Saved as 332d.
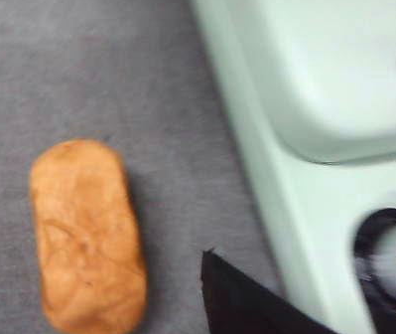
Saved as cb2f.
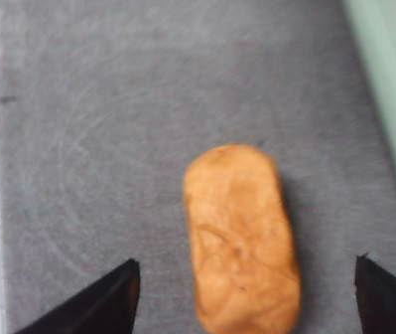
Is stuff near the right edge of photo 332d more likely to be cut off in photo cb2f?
yes
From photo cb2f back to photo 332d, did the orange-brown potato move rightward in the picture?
no
